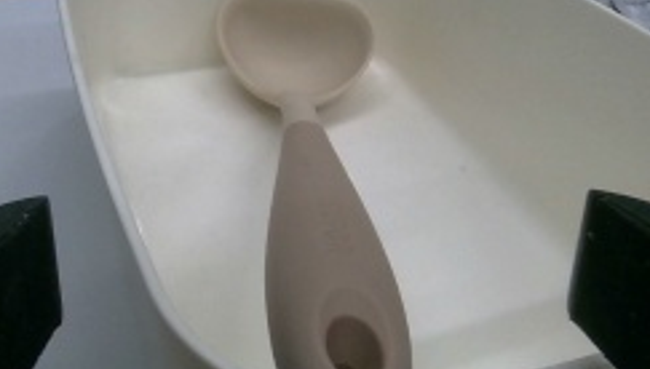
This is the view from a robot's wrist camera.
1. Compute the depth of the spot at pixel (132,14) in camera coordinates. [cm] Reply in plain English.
Judging by eye, the spot at pixel (132,14) is 29.7 centimetres from the camera.
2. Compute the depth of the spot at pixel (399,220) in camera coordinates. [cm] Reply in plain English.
Judging by eye, the spot at pixel (399,220) is 26.5 centimetres from the camera.
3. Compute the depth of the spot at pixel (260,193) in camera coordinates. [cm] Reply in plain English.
Judging by eye, the spot at pixel (260,193) is 26.2 centimetres from the camera.
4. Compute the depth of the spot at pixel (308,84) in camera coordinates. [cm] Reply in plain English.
Judging by eye, the spot at pixel (308,84) is 31.7 centimetres from the camera.
